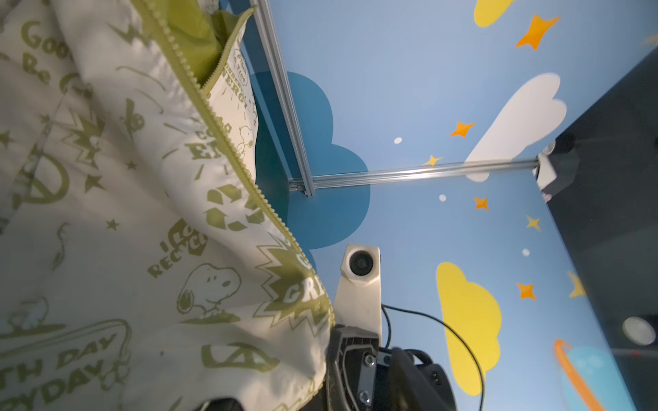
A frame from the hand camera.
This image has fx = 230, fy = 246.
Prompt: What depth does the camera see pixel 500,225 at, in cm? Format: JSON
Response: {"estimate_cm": 79.4}

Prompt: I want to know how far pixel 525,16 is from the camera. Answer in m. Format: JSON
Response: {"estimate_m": 0.454}

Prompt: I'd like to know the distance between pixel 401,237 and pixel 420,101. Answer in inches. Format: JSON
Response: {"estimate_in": 15.7}

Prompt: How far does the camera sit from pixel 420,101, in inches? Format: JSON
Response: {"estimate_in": 24.4}

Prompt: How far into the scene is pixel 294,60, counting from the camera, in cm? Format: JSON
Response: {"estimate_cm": 52.0}

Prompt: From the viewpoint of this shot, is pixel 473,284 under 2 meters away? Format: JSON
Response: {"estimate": true}

